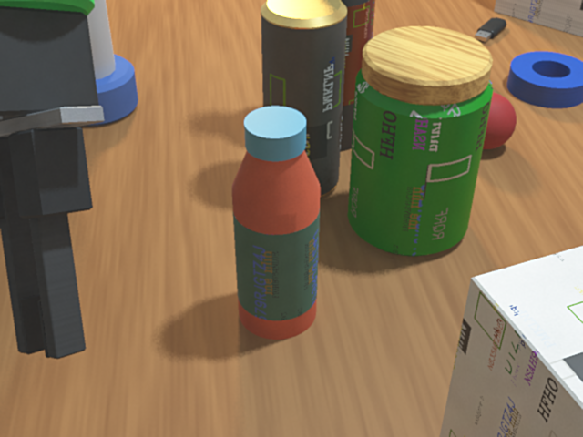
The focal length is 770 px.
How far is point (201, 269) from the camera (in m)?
0.480
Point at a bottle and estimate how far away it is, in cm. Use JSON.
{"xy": [276, 226], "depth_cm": 38.3}
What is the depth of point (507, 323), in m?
0.232
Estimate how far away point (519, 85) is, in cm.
64.3
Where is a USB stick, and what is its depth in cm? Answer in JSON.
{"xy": [490, 29], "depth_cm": 73.7}
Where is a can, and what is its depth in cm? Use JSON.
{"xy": [308, 74], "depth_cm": 47.1}
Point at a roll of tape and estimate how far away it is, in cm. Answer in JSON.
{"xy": [545, 88], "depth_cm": 62.8}
